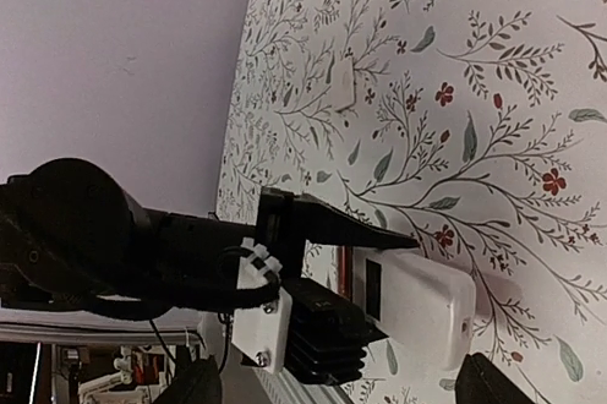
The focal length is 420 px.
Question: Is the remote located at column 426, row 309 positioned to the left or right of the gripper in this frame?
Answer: right

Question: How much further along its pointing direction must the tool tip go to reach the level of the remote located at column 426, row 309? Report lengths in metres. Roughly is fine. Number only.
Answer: 0.09

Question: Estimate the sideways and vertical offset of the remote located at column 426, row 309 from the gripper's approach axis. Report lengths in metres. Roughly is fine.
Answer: right by 0.05 / down by 0.07

